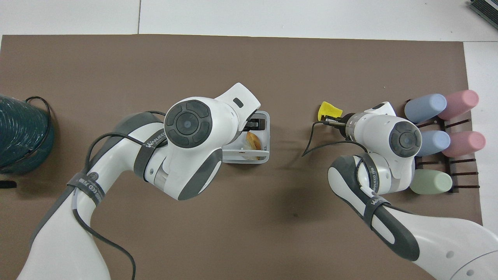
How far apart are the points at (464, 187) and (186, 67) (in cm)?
98.8
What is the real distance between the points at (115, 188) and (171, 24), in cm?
58.5
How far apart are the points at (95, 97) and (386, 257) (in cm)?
107.5
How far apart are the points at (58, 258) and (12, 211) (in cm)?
72.3
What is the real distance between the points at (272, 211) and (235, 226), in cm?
12.7
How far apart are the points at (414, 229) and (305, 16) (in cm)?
78.3
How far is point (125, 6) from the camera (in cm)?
94.3
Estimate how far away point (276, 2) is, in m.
0.96
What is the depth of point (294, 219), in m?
0.85
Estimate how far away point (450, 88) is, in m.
0.91
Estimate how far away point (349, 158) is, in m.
0.59
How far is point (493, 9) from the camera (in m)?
0.91
